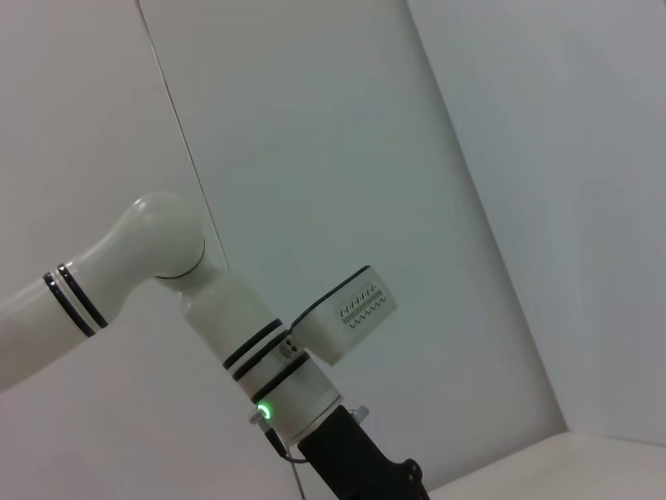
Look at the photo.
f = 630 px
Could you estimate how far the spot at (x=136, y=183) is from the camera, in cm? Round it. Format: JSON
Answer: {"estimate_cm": 90}
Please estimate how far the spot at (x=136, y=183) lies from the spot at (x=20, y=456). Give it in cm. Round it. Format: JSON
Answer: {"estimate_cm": 39}
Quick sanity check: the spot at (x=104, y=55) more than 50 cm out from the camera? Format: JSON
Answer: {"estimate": true}
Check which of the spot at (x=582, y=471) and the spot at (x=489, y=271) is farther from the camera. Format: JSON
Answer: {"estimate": "spot at (x=489, y=271)"}
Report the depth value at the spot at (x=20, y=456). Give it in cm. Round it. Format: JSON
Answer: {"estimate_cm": 82}
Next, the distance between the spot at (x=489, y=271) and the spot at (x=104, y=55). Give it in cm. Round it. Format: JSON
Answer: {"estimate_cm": 65}
